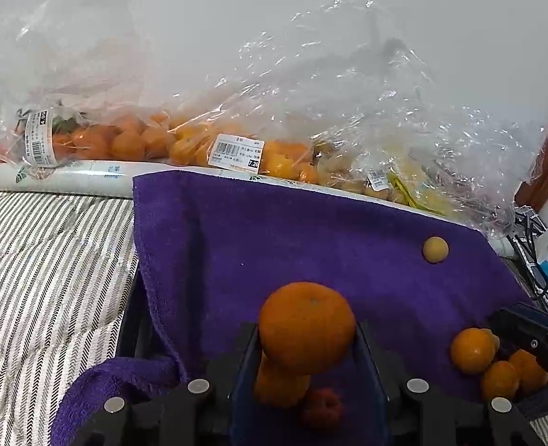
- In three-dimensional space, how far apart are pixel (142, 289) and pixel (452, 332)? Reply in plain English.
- The Euclidean distance from pixel (142, 289) to pixel (452, 332) measures 22.4 cm.
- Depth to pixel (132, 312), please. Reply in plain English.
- Pixel (132, 312) appears at a camera distance of 12.2 cm.
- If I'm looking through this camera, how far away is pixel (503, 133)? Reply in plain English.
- The range from the camera to pixel (503, 133) is 26.2 cm.
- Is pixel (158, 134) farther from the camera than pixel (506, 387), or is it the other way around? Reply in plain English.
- Between pixel (158, 134) and pixel (506, 387), the more distant from the lens is pixel (158, 134).
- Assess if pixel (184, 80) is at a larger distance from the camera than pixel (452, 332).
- yes
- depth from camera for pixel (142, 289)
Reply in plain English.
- Pixel (142, 289) appears at a camera distance of 13.5 cm.
